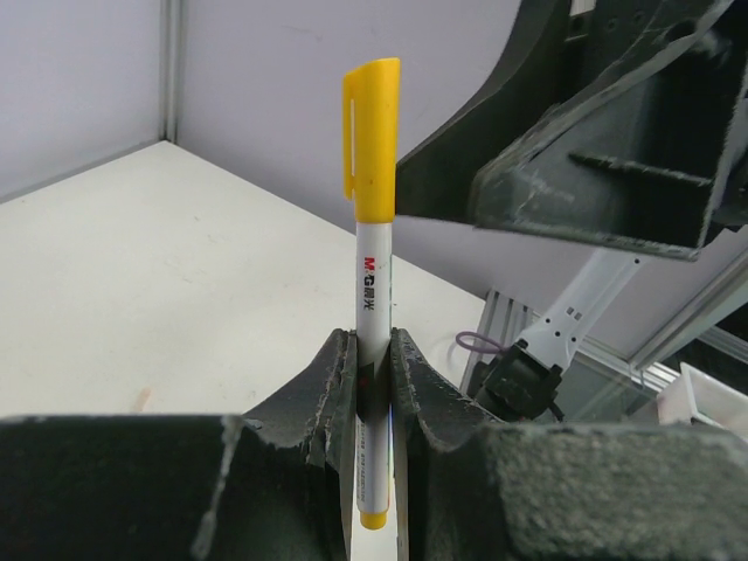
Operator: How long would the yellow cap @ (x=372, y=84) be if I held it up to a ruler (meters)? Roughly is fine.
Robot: 0.04 meters
